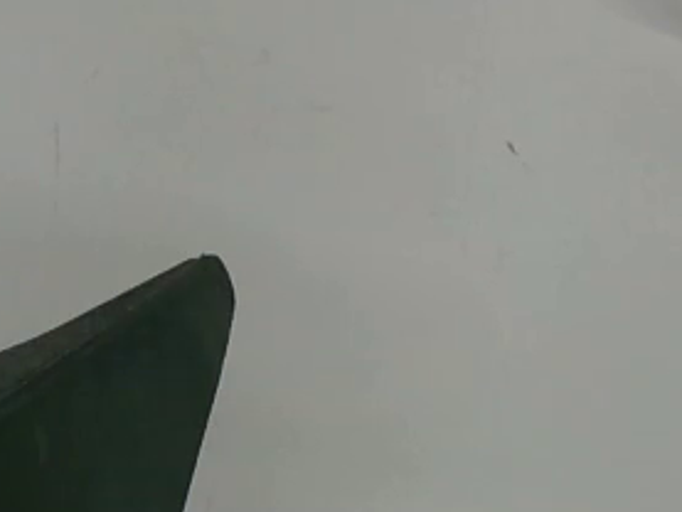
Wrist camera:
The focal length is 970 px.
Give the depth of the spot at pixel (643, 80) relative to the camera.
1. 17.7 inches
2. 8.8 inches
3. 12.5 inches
1

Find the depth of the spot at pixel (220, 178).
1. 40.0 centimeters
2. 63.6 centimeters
1

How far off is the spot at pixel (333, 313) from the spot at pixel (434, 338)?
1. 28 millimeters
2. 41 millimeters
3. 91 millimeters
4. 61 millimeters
2

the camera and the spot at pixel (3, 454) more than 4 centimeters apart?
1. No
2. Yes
2

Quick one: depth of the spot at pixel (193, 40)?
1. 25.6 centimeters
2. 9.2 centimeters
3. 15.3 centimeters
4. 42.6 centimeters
4

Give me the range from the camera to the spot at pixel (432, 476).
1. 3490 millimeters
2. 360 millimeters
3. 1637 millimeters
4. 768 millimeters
2

